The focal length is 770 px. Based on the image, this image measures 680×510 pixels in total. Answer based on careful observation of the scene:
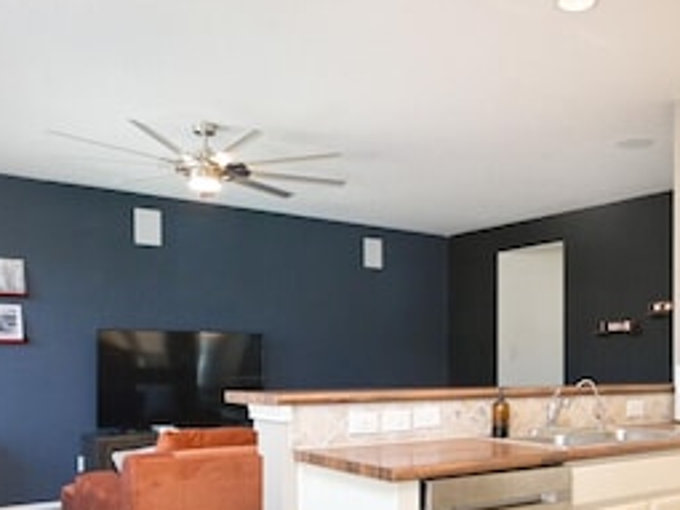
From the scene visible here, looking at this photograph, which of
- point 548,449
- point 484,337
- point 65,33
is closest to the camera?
point 548,449

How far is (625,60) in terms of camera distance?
12.1ft

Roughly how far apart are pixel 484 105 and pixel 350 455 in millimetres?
2638

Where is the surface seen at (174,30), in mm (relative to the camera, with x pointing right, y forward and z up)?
(-680, 3786, 963)

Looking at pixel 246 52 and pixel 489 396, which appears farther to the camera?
pixel 246 52

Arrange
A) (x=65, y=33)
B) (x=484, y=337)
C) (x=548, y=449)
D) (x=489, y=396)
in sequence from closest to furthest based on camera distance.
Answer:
(x=548, y=449) → (x=489, y=396) → (x=65, y=33) → (x=484, y=337)

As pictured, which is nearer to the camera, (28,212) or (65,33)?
(65,33)

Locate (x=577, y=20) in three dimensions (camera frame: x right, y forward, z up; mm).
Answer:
(1033, 3322, 1002)

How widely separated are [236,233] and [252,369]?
132 centimetres

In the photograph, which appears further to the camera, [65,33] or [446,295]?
[446,295]

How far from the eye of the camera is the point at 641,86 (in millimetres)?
4034

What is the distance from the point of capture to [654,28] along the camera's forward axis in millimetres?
3319

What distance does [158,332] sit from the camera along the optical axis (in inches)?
283

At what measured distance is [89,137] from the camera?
5.64 meters

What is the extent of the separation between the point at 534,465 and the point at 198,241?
559cm

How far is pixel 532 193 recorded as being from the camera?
6817 mm

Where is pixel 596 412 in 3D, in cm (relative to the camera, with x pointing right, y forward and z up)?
(120, 342, -74)

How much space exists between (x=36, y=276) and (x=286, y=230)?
2283mm

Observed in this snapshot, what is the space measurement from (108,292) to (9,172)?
117 cm

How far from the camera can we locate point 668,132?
15.8 ft

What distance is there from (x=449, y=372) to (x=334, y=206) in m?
2.58

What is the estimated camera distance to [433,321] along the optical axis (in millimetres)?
8972

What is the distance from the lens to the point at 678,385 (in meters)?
3.69
